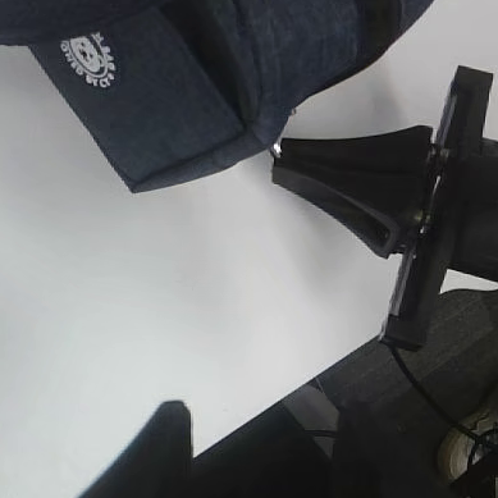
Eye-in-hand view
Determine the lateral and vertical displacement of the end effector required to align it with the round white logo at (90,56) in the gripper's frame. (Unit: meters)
0.076 m left / 0.065 m up.
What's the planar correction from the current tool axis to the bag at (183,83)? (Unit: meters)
0.031 m left / 0.056 m up.
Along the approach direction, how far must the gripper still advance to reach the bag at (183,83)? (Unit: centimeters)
15.6 cm.
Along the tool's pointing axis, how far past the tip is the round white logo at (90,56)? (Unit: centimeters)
19.2 cm.
